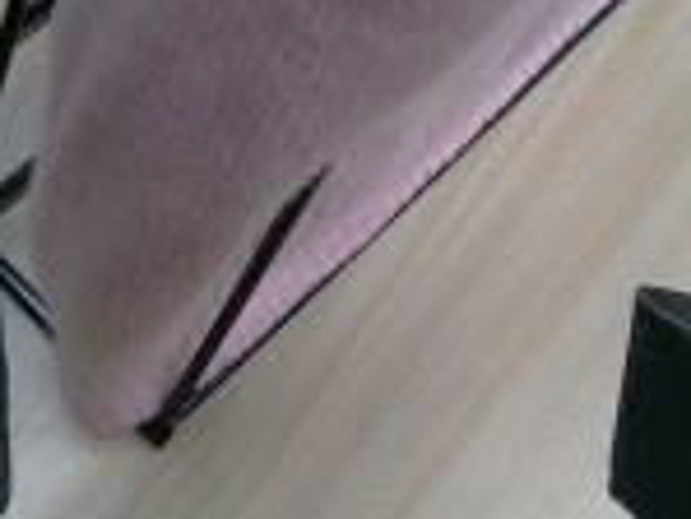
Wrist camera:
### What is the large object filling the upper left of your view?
It is a piece of soft, pink knitted-looking fabric.

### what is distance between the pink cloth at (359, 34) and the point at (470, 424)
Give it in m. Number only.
0.137

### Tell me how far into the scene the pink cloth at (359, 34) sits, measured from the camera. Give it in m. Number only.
0.095

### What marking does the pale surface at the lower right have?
It has faint, light-brown diagonal streaks like wood grain.

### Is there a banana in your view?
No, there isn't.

